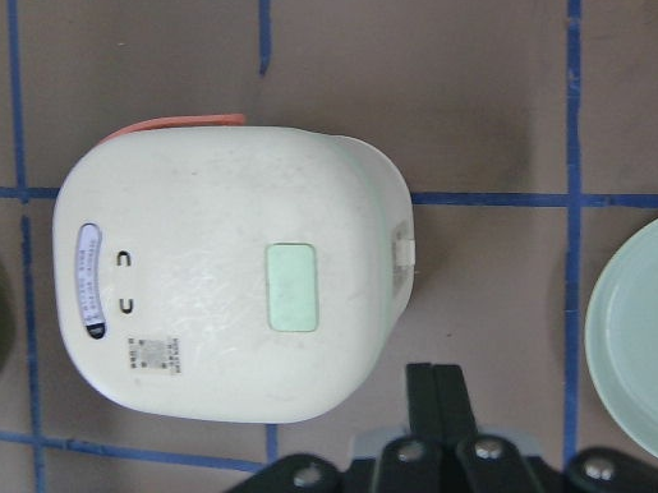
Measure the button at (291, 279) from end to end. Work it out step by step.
True span ~ 4.4 cm
Endpoints: (290, 244), (293, 330)
Span in the image = sqrt((293 - 290)**2 + (330 - 244)**2) = 86 px
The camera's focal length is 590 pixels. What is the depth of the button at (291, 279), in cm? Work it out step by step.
Distance from the camera = focal length * true span / span in the image = 590 * 4.4 / 86 = 30.2 cm
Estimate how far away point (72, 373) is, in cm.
55.1
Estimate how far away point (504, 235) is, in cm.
46.0
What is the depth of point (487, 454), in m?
0.112
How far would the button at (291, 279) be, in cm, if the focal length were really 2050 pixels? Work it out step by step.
Distance from the camera = focal length * true span / span in the image = 2050 * 4.4 / 86 = 104.9 cm
